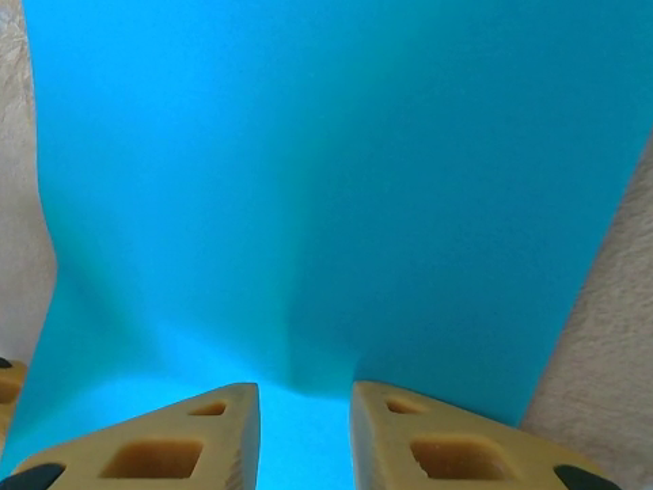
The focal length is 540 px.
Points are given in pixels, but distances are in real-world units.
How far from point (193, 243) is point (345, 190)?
0.035 meters

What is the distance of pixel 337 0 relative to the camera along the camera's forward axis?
0.062 metres

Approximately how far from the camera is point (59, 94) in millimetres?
95

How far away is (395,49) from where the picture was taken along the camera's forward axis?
62 millimetres

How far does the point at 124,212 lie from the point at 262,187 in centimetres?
3.6

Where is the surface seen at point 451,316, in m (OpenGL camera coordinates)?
(0.018, -0.010, -0.077)

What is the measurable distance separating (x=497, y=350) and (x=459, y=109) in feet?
0.113

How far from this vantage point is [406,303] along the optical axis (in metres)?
0.080

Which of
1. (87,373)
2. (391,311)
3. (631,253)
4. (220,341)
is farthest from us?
(87,373)

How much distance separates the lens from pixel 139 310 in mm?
115

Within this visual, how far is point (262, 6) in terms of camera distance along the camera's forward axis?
6.7cm

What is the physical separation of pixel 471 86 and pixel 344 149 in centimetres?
1.9

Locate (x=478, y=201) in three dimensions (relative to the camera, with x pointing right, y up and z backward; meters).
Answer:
(0.019, 0.005, -0.067)

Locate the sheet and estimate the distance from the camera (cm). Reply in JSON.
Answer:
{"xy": [338, 121], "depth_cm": 7.0}

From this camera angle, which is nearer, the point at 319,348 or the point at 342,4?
the point at 342,4

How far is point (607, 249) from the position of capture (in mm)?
62

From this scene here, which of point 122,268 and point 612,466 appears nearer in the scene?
point 612,466

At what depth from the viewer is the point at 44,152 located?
0.346 ft
